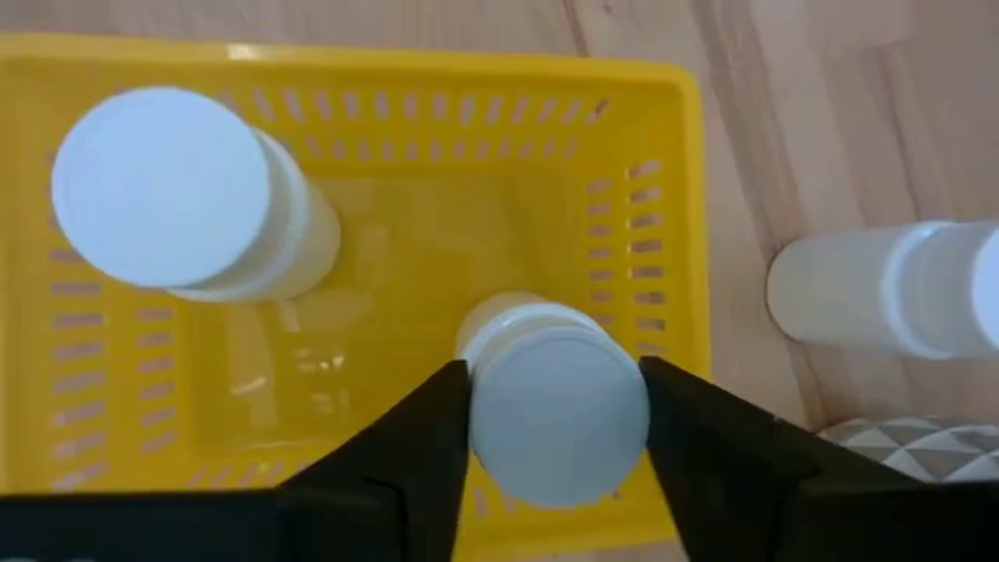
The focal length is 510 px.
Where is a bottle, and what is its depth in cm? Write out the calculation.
Location: (558, 401)
Edge pixels: (543, 300), (570, 506)
Span in the image = √((570 - 543)² + (506 - 300)²) = 208 px
Actual span ≈ 4.3 cm
Distance = focal length × actual span / span in the image = 510 × 4.3 / 208 = 10.5 cm
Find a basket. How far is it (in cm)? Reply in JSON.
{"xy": [656, 203], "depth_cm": 12.6}
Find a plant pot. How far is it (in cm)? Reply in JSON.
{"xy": [915, 441], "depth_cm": 15.6}
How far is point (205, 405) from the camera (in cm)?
15.2
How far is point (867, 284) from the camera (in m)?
0.144
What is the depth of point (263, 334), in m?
0.155
